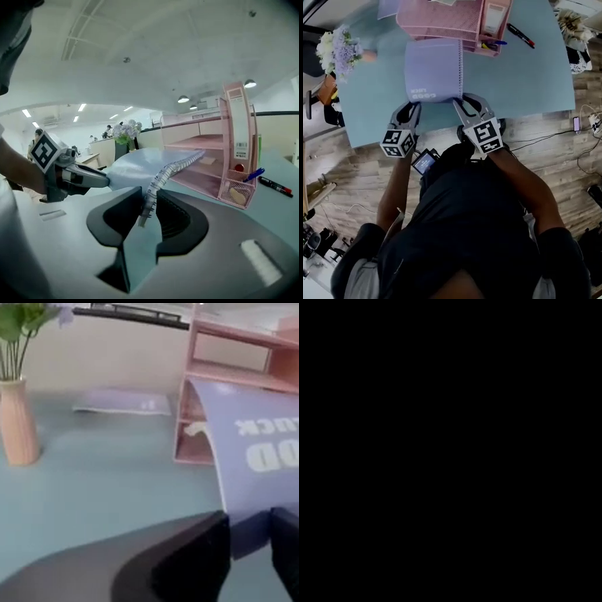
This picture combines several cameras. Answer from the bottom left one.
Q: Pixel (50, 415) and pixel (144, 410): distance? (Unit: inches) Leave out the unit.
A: 9.3
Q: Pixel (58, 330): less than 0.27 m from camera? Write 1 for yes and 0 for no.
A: 0
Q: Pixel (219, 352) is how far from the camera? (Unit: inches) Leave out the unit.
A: 27.2
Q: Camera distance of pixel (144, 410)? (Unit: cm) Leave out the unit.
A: 57.3
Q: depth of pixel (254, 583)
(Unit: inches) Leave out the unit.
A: 7.2
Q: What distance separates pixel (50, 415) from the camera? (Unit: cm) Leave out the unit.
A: 52.6
